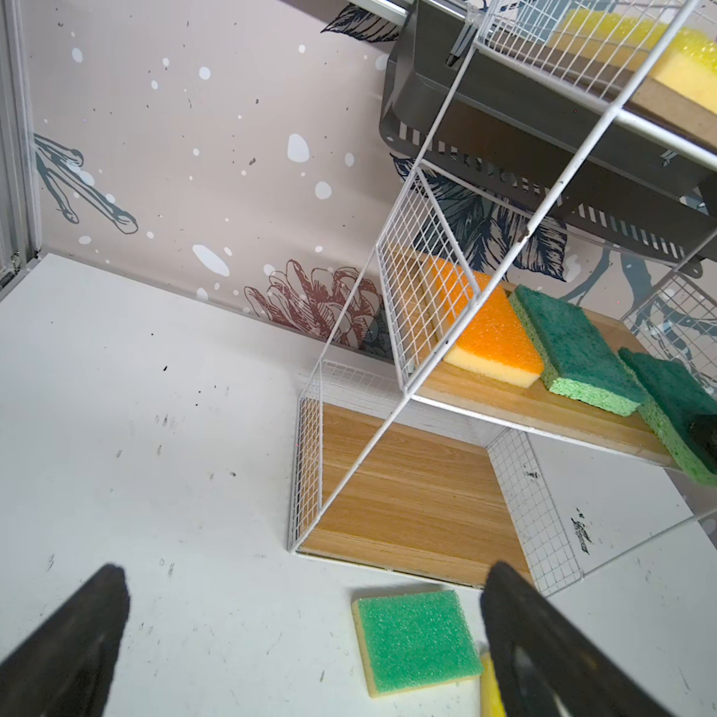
Input: How much farther forward along the gripper's axis is the yellow sponge located at [493, 349] than the fingertips (centimetres)? Answer in JSON.
Output: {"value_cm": 19.2}
Input: how far is the yellow sponge located at [493, 349] off the gripper centerline, left or right (centimetres)? Answer in JSON. Positive means right.
Output: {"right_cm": 13.9}
Input: What's the horizontal offset of the hidden dark green sponge located at [680, 399] from the tool tip in this view (centimetres)? Answer in JSON. Count right as positive.
Output: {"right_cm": 30.7}
